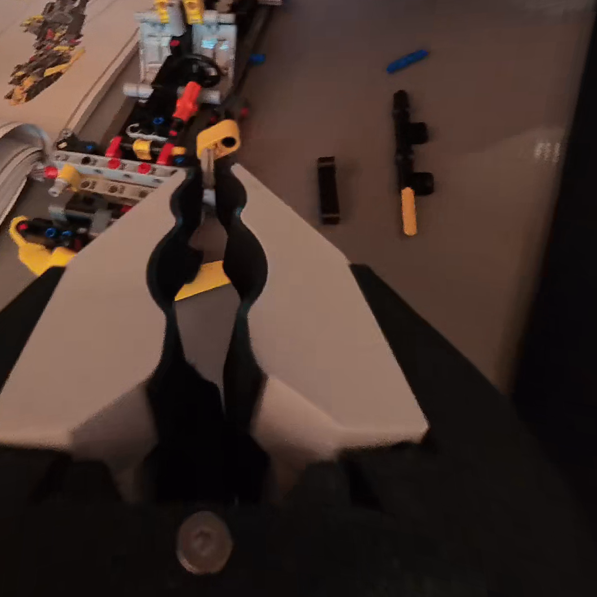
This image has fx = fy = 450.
distance camera pixel [291, 17]
=> 278 millimetres.
I need the actual distance from pixel [358, 457] to pixel [291, 17], not the on-screen one.
=> 294 millimetres.
Depth estimate for pixel [358, 457], please.
=> 69 millimetres.
Looking at this photo, what's the depth of pixel [488, 388]?
=> 81 millimetres.
